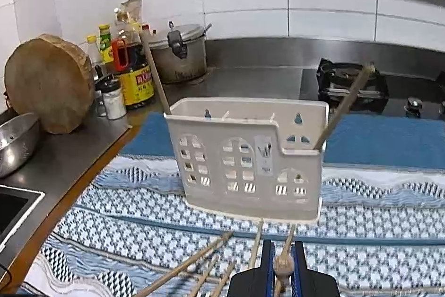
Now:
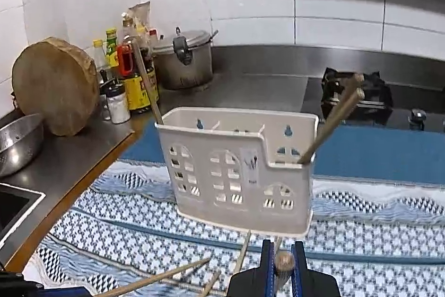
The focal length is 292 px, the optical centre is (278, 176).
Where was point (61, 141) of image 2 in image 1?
[56, 140]
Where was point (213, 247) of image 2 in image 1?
[226, 238]
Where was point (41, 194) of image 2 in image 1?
[40, 193]
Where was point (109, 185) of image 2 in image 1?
[112, 180]
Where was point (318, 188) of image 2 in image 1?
[325, 175]
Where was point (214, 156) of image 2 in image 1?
[227, 144]
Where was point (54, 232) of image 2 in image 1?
[58, 231]
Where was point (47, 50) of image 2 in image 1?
[40, 47]
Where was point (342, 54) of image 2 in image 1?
[336, 45]
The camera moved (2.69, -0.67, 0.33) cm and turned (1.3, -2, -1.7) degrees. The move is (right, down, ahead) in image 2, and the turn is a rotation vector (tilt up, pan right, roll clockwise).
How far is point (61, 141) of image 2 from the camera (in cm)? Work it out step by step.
In image 1: (56, 140)
Lens distortion: too large to triangulate
Depth: about 68.8 cm
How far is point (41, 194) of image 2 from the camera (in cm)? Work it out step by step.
In image 1: (40, 193)
Lens distortion: too large to triangulate
Depth: about 48.0 cm
